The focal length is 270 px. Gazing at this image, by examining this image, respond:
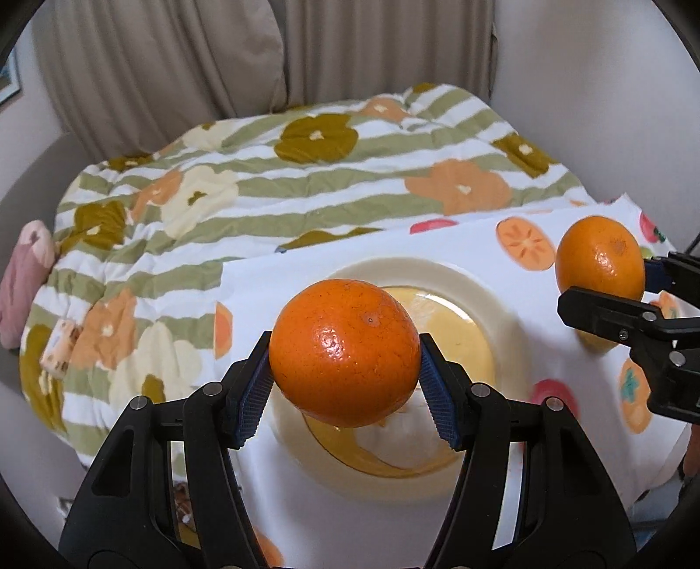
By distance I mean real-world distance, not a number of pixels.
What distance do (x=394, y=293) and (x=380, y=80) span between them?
1179 mm

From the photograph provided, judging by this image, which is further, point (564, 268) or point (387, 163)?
point (387, 163)

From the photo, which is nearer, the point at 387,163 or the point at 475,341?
the point at 475,341

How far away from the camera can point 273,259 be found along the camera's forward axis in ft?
0.962

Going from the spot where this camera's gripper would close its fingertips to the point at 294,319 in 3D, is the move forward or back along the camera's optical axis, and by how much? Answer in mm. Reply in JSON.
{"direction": "back", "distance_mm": 40}

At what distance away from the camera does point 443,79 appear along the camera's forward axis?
1.040 metres

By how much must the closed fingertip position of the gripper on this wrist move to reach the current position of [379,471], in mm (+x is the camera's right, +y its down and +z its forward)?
(22, 106, 16)

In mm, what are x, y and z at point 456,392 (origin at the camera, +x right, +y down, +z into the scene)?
(34, 39, 73)

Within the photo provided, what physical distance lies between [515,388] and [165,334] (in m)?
0.561

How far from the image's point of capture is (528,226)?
0.287 meters

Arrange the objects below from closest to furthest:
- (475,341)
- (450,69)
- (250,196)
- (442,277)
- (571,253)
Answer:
(571,253), (475,341), (442,277), (250,196), (450,69)

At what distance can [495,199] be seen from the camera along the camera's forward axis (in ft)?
1.876

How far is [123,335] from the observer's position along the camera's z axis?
423mm

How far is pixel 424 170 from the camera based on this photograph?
653 mm

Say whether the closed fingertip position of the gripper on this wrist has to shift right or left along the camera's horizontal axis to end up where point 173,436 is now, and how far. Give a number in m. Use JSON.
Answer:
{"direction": "left", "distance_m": 0.053}

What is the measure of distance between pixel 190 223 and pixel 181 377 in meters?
0.391

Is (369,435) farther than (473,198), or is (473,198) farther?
(473,198)

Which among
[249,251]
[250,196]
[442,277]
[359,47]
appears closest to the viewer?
[442,277]

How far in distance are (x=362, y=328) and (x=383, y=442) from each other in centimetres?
13.0

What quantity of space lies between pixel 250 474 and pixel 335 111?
3.632 feet

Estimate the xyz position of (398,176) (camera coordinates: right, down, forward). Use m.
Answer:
(0.128, -0.230, 0.644)

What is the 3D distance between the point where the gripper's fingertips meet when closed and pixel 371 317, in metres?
0.044

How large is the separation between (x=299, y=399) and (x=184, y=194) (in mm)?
787

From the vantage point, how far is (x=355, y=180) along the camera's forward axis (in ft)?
2.118

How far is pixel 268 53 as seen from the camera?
0.697 metres

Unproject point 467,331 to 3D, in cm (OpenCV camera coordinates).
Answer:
(10.2, 5.3, 20.8)

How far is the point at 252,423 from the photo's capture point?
73 mm
